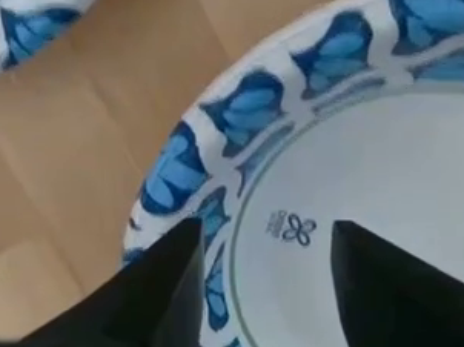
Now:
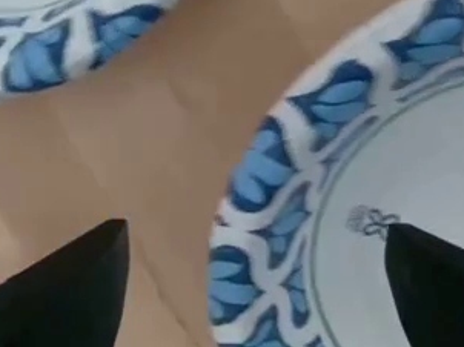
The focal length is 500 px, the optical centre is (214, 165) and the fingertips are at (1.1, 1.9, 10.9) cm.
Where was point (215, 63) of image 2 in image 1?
[138, 67]
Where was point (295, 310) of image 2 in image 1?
[213, 313]
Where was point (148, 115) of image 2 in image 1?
[70, 118]
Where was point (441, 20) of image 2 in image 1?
[342, 35]
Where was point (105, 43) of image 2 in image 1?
[18, 43]
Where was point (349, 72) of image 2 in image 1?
[258, 81]
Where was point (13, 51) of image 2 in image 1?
out of view
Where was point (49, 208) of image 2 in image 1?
out of view
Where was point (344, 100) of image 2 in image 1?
[254, 108]
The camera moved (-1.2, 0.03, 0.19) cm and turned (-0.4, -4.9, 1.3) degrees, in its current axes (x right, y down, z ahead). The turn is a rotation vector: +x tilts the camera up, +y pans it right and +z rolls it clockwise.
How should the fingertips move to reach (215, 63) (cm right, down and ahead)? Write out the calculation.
Match in image 1: (138, 67)
Lens distortion: small
Without the rotation = (138, 67) rotated by (0.4, 4.9, -1.3) degrees = (179, 66)
Parallax in x = 179 - 215 = -36 px
Pixels from centre = 179 - 214 = -35 px
Depth = (focal length * move right - pixels from centre * move ahead) / parallax = (500 * (-1.2) - (-35) * 0.19) / (-36) = (-600 - (-6.65)) / (-36) = -593.35 / (-36) = 16.5 cm
Right of the camera = (x - centre x) * depth / focal length = (215 - 214) * 16.5 / 500 = 0.0 cm
Down from the camera = (y - centre y) * depth / focal length = (63 - 165) * 16.5 / 500 = -3.4 cm
Offset = (right, down, depth) - fingertips = (0.0, -3.4, 16.5) - (1.1, 1.9, 10.9) = (-1.1, -5.3, 5.6) cm
If I closed now, would that point be between the fingertips? no
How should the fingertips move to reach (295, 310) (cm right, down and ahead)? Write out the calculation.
Match in image 1: (213, 313)
Lens distortion: small
Without the rotation = (213, 313) rotated by (0.4, 4.9, -1.3) degrees = (259, 309)
Parallax in x = 259 - 295 = -36 px
Pixels from centre = 259 - 214 = 45 px
Depth = (focal length * move right - pixels from centre * move ahead) / parallax = (500 * (-1.2) - 45 * 0.19) / (-36) = (-600 - 8.55) / (-36) = -608.55 / (-36) = 16.9 cm
Right of the camera = (x - centre x) * depth / focal length = (295 - 214) * 16.9 / 500 = 2.7 cm
Down from the camera = (y - centre y) * depth / focal length = (310 - 165) * 16.9 / 500 = 4.9 cm
Offset = (right, down, depth) - fingertips = (2.7, 4.9, 16.9) - (1.1, 1.9, 10.9) = (1.6, 3.0, 6.0) cm
If I closed now, would that point be between the fingertips? no
